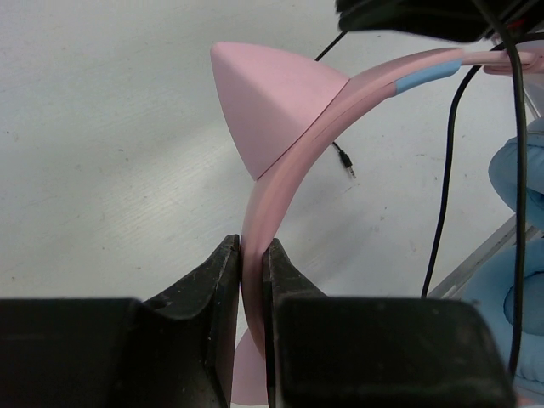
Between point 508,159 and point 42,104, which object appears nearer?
point 508,159

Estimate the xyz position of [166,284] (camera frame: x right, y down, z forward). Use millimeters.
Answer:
(-90, 69, 300)

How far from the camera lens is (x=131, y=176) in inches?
11.95

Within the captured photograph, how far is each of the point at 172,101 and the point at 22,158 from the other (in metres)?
0.138

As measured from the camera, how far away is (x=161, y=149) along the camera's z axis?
316 millimetres

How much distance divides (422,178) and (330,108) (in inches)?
13.86

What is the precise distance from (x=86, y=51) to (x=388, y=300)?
0.360m

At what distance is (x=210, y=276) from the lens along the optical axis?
0.097m

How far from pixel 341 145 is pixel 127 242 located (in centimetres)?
24.7

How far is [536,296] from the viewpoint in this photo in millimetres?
161

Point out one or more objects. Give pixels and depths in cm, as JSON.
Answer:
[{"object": "headband", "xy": [280, 161], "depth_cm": 11.2}]

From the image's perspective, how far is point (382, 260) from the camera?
0.376 m

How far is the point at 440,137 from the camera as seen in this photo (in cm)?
43.2

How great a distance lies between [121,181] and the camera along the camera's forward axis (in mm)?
300

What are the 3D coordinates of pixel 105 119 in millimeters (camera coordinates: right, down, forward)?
(-146, -80, 304)

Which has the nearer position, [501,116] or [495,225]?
[495,225]

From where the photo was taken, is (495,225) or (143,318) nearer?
(143,318)

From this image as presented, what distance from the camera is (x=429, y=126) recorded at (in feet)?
1.406
